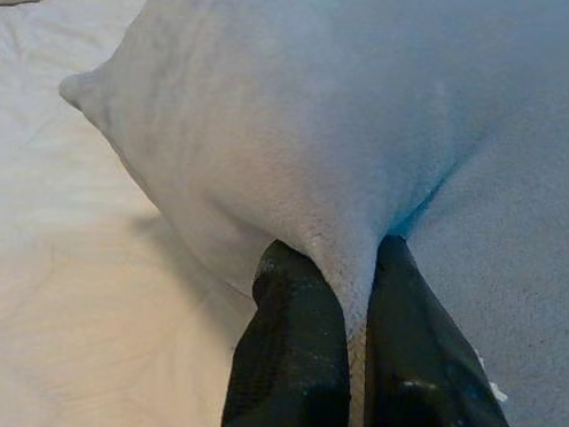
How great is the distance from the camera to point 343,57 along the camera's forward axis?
0.330 feet

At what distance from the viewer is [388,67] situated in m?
0.102

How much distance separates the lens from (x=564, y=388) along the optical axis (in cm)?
8.2

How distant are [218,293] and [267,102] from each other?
249 mm

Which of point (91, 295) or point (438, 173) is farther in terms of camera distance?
point (91, 295)

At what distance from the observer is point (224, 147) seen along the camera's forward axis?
111 mm

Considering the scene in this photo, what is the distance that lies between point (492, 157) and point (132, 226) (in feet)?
1.093

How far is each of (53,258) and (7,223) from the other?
7.2cm

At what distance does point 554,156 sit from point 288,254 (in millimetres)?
76

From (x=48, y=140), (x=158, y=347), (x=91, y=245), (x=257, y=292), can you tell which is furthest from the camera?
(x=48, y=140)

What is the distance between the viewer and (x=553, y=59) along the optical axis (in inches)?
4.82

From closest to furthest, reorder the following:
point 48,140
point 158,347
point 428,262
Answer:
point 428,262 → point 158,347 → point 48,140

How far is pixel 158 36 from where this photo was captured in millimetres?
194

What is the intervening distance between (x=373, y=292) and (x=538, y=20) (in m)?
0.106

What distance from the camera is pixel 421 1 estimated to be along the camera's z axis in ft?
0.389

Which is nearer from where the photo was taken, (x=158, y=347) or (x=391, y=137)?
(x=391, y=137)

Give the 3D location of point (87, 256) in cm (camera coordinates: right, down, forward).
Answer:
(-15.3, 3.4, 37.1)

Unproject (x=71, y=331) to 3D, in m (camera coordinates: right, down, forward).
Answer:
(-0.144, 0.080, 0.321)

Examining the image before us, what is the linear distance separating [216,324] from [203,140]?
208mm

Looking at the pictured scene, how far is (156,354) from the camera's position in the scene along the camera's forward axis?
0.302 meters

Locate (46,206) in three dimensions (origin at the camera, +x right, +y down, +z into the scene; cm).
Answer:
(-21.1, -0.6, 42.2)

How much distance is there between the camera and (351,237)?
75 millimetres

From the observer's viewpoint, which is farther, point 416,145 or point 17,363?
point 17,363
